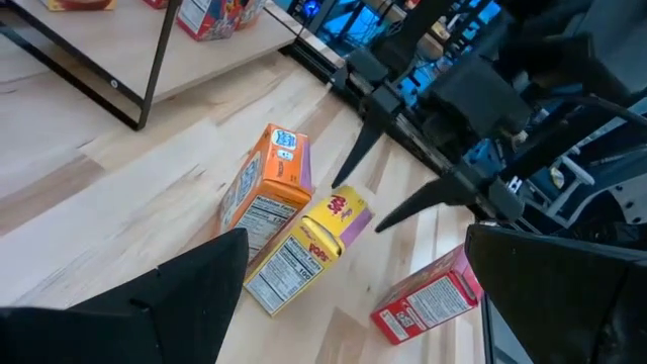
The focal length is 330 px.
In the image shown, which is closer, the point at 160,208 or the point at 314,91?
the point at 160,208

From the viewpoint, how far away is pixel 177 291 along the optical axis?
0.218 ft

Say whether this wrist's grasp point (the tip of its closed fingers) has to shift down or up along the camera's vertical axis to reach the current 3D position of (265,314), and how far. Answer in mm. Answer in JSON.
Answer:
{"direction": "down", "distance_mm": 104}

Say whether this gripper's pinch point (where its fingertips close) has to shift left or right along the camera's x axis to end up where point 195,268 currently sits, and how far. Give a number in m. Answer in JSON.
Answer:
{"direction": "left", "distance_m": 0.040}

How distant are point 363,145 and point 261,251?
0.14m

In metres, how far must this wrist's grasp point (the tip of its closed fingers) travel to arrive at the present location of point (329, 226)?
0.14

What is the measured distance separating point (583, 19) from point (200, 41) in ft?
1.40

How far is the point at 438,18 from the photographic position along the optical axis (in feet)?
1.85

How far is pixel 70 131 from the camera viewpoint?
312mm

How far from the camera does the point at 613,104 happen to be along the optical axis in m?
0.21

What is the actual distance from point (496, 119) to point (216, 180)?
293mm

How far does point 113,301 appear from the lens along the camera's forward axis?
61 millimetres

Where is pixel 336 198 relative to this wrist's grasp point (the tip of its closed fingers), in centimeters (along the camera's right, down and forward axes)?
(-0.2, -0.7, 16.8)

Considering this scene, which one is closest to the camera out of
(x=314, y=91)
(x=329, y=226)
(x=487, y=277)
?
(x=487, y=277)

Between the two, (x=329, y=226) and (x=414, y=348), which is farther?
(x=414, y=348)

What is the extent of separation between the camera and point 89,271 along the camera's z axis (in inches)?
9.88

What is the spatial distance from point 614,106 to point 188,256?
26.7cm

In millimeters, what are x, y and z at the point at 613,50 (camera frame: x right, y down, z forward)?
(170, -80, 192)

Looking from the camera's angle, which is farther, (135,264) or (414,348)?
(414,348)

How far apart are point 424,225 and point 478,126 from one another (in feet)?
1.25

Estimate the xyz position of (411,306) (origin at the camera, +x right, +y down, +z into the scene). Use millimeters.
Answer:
(92, 131, 351)

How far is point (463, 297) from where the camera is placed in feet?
1.04

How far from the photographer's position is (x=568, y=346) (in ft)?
0.22

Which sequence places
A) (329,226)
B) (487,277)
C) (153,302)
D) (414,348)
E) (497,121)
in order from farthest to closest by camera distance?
(414,348) → (329,226) → (497,121) → (487,277) → (153,302)

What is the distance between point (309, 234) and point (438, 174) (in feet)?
1.86

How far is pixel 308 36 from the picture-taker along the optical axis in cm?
76.2

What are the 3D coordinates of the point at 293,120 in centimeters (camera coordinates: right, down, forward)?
(-5.5, -10.6, 54.4)
